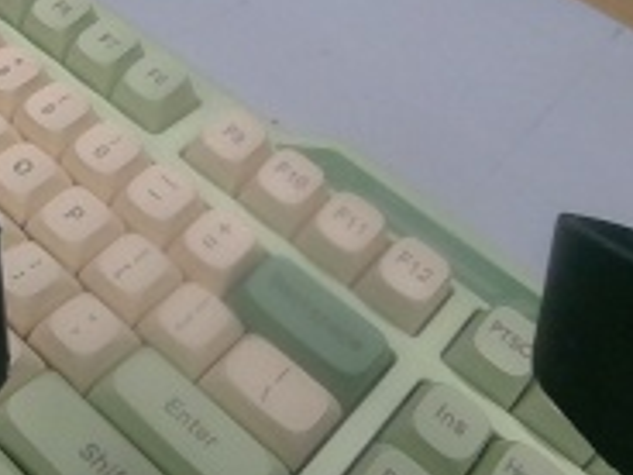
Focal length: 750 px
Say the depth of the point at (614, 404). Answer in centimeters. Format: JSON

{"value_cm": 9.2}

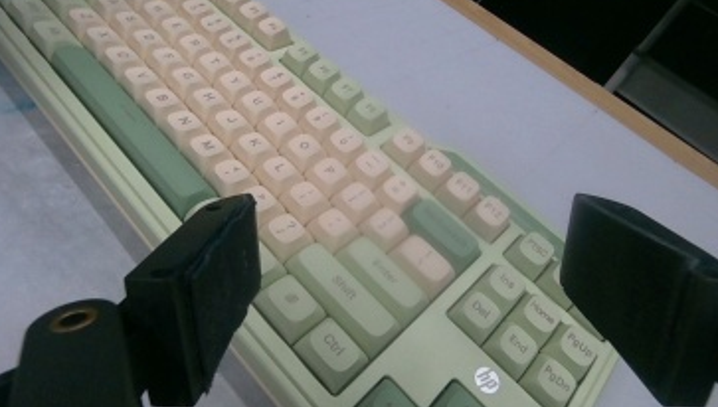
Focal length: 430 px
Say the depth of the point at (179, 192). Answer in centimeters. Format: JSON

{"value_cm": 18.0}

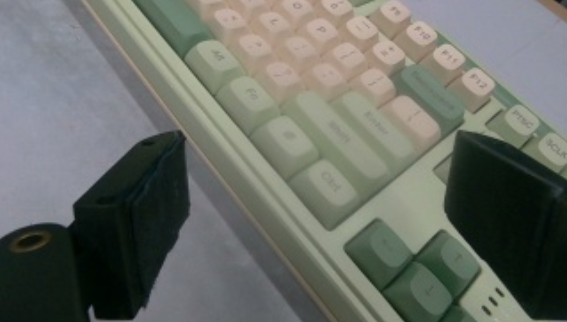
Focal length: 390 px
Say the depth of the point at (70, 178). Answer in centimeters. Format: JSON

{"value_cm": 14.4}

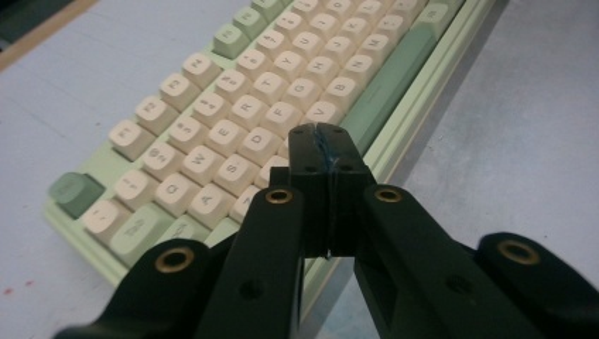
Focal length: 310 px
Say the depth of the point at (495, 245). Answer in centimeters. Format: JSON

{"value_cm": 6.3}

